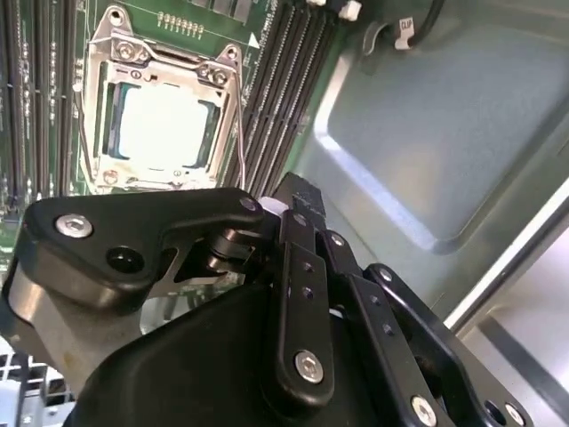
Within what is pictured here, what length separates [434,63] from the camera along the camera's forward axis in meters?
0.16

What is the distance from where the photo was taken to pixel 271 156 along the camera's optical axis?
0.23m

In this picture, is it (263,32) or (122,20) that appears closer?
(122,20)

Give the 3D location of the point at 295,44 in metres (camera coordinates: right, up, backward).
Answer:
(0.006, 0.093, -0.193)

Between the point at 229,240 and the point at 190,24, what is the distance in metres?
0.12

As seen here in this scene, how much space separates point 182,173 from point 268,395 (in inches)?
6.64

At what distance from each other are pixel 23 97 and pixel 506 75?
0.672 feet

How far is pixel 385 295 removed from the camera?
0.10 meters

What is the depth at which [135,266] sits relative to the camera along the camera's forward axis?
0.07 metres

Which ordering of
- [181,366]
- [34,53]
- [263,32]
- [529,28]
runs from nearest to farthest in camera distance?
[181,366] → [529,28] → [34,53] → [263,32]

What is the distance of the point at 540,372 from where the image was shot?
0.787 ft

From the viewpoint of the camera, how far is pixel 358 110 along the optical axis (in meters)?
0.20

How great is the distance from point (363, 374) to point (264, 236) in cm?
4.9

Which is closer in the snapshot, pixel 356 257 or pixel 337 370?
pixel 337 370

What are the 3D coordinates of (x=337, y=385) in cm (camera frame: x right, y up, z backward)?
(1.1, -3.5, -7.0)

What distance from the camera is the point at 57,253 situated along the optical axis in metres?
0.06

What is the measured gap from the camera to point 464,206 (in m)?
0.14

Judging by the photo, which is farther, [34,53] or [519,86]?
[34,53]

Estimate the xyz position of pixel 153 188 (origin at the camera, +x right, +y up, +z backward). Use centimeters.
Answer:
(-7.8, 1.5, -21.0)

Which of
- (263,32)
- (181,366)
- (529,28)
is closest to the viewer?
(181,366)

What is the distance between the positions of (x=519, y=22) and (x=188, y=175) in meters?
0.17

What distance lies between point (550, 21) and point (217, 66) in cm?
14.1

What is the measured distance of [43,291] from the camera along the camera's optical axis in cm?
6.5
